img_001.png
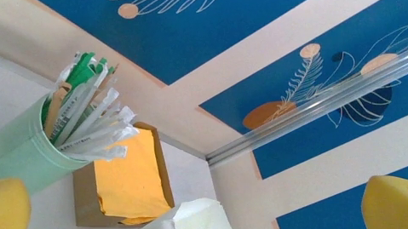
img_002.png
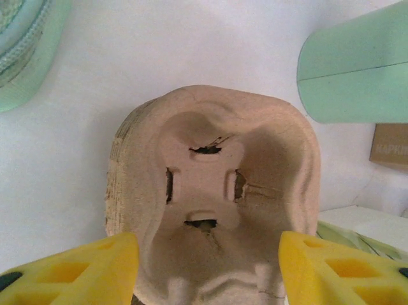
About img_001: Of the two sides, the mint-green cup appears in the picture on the left.
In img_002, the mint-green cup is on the right.
